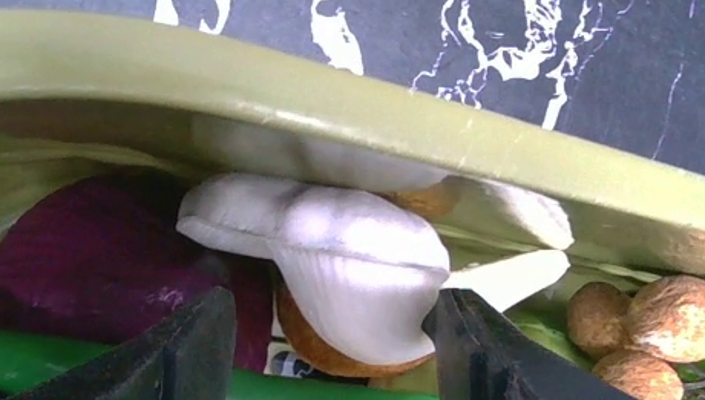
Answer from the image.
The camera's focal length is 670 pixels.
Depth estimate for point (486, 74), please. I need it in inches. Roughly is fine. That's 11 inches.
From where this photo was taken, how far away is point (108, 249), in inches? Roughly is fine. Somewhere near 6 inches.
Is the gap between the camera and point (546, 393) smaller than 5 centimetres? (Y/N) N
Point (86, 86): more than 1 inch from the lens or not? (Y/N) Y
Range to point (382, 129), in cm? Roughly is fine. Looks like 8 centimetres.
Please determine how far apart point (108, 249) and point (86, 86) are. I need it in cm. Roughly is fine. About 10 centimetres.
